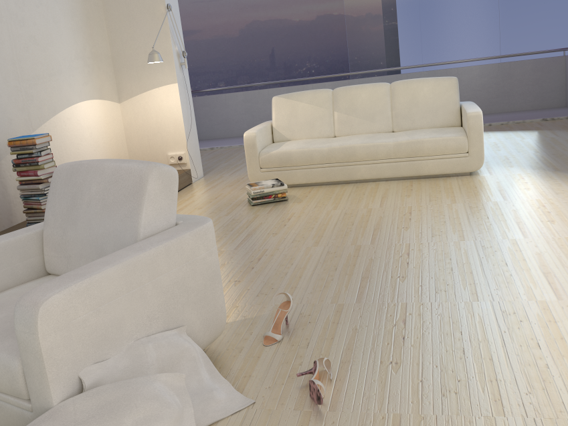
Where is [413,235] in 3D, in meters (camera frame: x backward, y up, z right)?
(-3.81, -0.14, 0.82)

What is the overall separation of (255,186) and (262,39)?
9032mm

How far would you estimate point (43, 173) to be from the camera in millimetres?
4393

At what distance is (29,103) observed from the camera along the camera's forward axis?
493 cm

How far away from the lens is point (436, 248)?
11.5ft

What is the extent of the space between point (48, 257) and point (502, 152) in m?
4.94

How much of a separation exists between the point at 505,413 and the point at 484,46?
6889mm

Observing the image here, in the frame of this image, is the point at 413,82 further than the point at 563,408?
Yes

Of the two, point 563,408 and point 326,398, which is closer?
point 563,408

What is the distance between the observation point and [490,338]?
240cm

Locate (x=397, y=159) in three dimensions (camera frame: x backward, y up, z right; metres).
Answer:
(-5.36, 0.48, 1.02)

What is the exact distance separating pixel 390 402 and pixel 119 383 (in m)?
0.90

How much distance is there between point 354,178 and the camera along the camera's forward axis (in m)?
5.50

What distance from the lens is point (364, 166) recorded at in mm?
5442

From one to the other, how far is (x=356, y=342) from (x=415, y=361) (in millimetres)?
283

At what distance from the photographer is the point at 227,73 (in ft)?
43.0

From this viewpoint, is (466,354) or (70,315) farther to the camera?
(466,354)

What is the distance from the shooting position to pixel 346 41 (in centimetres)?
1435

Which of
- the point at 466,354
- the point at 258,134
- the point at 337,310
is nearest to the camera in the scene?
the point at 466,354

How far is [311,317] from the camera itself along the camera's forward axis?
2769 mm

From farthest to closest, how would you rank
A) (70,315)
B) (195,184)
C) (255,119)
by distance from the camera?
(255,119)
(195,184)
(70,315)

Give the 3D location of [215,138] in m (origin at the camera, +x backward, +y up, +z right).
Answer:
(-10.16, 1.28, -1.19)

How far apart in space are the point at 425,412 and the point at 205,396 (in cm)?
74
